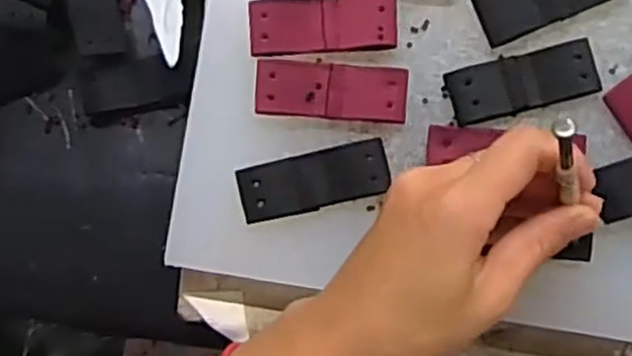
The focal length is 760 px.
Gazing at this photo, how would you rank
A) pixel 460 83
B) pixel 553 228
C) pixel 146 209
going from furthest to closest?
pixel 146 209 > pixel 460 83 > pixel 553 228

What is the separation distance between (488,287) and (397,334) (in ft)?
0.129

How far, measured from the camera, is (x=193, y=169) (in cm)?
34.8

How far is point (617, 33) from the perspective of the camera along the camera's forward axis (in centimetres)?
34.4

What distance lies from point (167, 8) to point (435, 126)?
151 millimetres

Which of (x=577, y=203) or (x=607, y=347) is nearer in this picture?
(x=577, y=203)

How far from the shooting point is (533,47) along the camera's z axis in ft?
1.125

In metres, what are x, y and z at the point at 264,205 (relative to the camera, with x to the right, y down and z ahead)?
(-0.024, 0.013, 0.342)

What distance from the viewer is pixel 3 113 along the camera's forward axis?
0.405 m

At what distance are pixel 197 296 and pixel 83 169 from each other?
0.310ft

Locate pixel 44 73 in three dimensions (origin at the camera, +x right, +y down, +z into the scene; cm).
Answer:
(-14.5, -5.6, 40.3)

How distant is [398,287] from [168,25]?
19.0cm

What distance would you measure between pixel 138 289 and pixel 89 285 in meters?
0.026

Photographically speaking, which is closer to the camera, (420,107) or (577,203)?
(577,203)

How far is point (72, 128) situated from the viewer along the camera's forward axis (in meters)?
0.401

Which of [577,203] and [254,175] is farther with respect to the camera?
[254,175]

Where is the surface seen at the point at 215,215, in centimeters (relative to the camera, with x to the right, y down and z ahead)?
(-4.6, 1.7, 34.3)

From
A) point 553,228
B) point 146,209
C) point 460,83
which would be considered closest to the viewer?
point 553,228

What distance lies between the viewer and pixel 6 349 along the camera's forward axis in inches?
44.55

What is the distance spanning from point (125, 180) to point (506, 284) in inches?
8.15

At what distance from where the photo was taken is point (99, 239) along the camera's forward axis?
1.294ft

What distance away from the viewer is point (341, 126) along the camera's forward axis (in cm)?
34.8

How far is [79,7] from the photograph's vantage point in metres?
0.384
